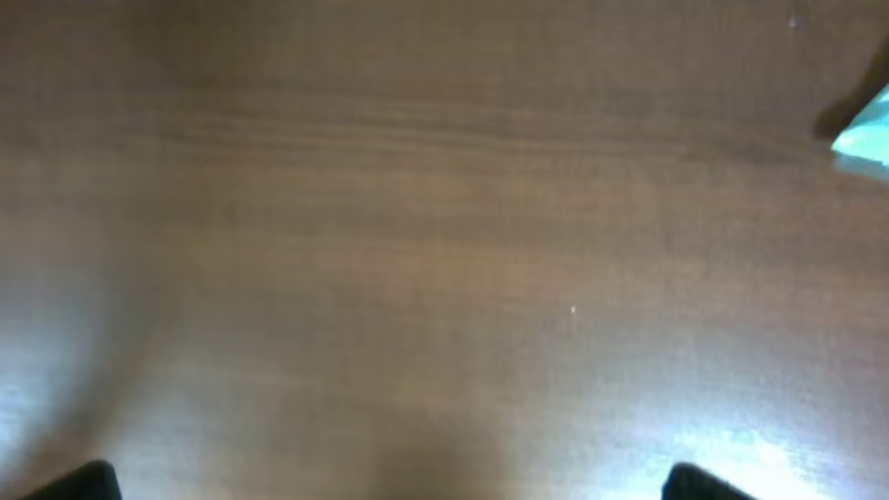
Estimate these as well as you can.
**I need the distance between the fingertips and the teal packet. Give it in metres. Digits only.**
0.389

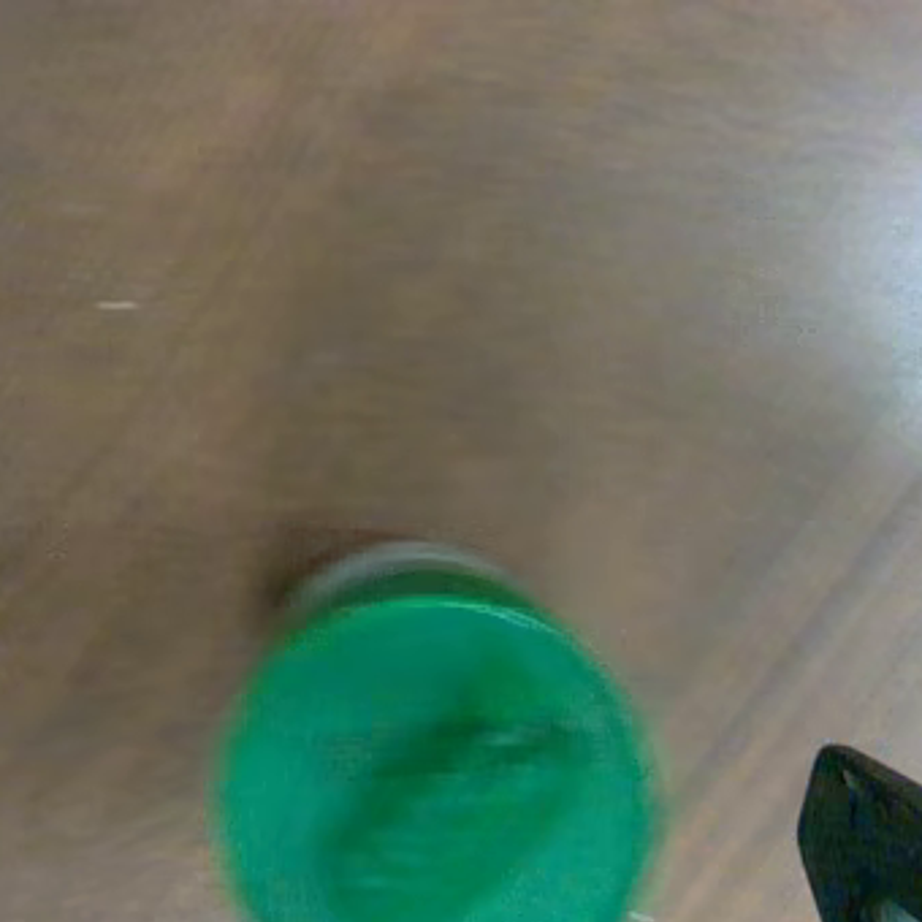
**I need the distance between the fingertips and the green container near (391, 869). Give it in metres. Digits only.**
0.048

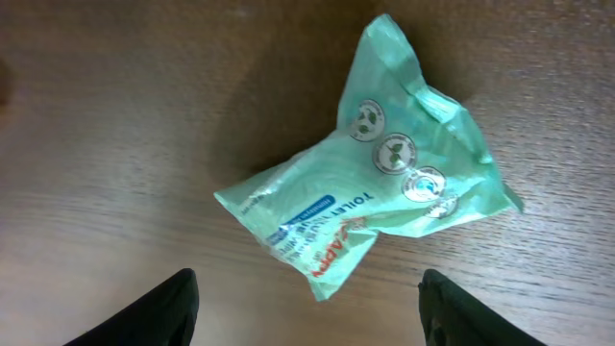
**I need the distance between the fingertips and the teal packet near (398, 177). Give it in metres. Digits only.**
0.048

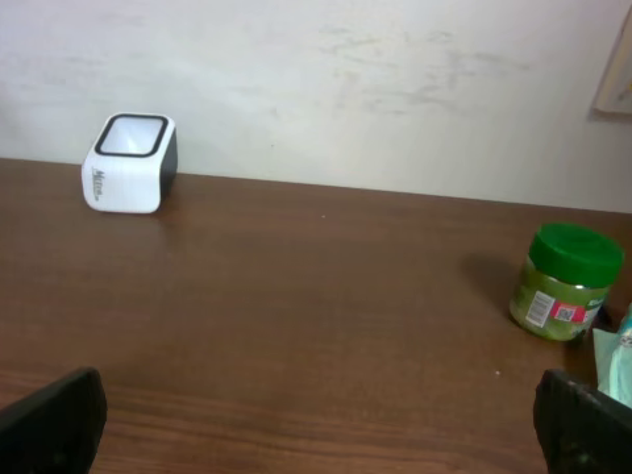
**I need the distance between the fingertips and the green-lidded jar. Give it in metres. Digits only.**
0.315

